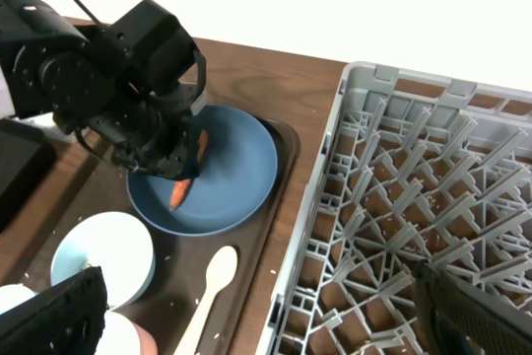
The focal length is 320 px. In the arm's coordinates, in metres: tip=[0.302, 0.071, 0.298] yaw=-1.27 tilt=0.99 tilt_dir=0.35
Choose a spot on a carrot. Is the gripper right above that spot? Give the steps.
Carrot: at (175, 203)
Where the gripper would land: (271, 345)
Error right in the picture ≈ -0.131 m
Error up in the picture ≈ 0.180 m
Picture right, in the arm's axes = (cos(yaw), sin(yaw)) = (cos(-1.27), sin(-1.27)) = (0.296, -0.955)
Picture up, in the arm's axes = (-sin(yaw), cos(yaw)) = (0.955, 0.296)
Move = error right × picture right + error up × picture up = -0.131 × (0.296, -0.955) + 0.180 × (0.955, 0.296) = (0.133, 0.178) m
Target = tip + move = (0.302, 0.071) + (0.133, 0.178) = (0.435, 0.249) m
Length of the move = √(0.133² + 0.178²) = 0.222 m
Lined up (within 0.02 m)? 0.222 ≥ 0.02, so no
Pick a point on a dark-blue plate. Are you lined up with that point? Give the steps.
Dark-blue plate: at (231, 187)
Where the gripper would land: (271, 345)
Error right in the picture ≈ -0.056 m
Error up in the picture ≈ 0.206 m
Picture right, in the arm's axes = (cos(yaw), sin(yaw)) = (cos(-1.27), sin(-1.27)) = (0.296, -0.955)
Picture up, in the arm's axes = (-sin(yaw), cos(yaw)) = (0.955, 0.296)
Move = error right × picture right + error up × picture up = -0.056 × (0.296, -0.955) + 0.206 × (0.955, 0.296) = (0.180, 0.114) m
Target = tip + move = (0.302, 0.071) + (0.180, 0.114) = (0.482, 0.185) m
Length of the move = √(0.180² + 0.114²) = 0.213 m
Lined up (within 0.02 m)? 0.213 ≥ 0.02, so no
